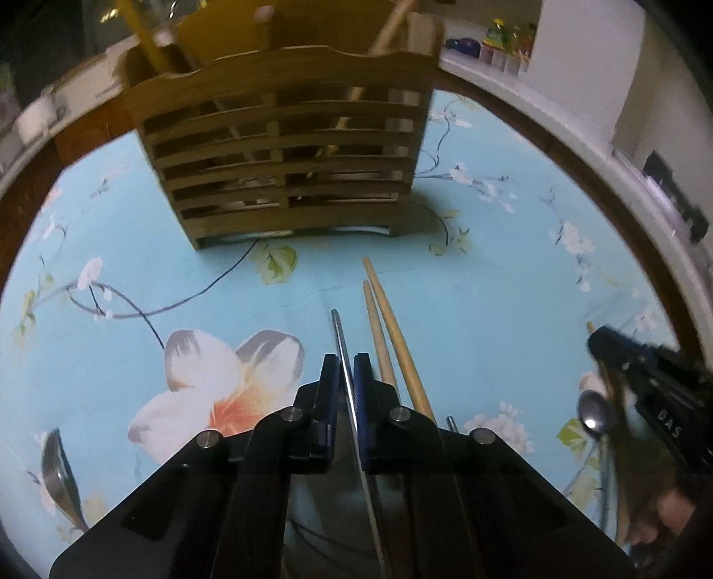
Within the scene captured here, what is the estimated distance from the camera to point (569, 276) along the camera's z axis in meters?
0.16

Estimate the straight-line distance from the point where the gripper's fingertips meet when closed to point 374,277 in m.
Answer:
0.05

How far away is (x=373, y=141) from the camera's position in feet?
0.39

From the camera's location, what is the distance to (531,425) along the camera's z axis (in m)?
0.11

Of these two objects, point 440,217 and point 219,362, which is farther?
point 440,217

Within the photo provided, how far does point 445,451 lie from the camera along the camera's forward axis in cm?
5.7

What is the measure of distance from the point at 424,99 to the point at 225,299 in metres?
0.14

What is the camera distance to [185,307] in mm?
140

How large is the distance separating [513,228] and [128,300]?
28.7cm

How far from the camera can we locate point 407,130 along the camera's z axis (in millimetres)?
115

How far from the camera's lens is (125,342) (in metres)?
0.12

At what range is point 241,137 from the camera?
4.25 inches

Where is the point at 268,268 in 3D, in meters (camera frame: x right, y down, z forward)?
(-0.044, -0.014, 0.156)

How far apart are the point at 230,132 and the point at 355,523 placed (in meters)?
0.18

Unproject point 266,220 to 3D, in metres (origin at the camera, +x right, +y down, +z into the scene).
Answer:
(-0.045, -0.043, 0.155)

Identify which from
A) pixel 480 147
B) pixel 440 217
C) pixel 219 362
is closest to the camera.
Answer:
pixel 219 362

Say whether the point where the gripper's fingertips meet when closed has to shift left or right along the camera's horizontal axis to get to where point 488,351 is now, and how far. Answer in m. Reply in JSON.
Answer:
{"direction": "right", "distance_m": 0.080}

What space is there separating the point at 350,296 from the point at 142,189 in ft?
0.77

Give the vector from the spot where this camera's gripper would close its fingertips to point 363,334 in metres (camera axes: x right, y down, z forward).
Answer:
(0.010, -0.014, 0.006)

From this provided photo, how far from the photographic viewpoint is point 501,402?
0.12 meters

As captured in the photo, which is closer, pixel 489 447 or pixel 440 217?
pixel 489 447

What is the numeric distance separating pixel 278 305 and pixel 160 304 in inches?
2.99

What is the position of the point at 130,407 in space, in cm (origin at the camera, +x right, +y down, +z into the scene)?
(-11.4, 6.2, 10.5)

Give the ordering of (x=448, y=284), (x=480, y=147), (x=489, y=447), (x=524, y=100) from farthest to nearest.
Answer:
1. (x=524, y=100)
2. (x=480, y=147)
3. (x=448, y=284)
4. (x=489, y=447)

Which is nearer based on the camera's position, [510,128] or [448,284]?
[448,284]

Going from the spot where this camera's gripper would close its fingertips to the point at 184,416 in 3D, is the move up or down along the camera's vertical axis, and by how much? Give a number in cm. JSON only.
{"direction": "down", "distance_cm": 2.6}

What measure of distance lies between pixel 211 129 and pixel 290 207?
6.4cm
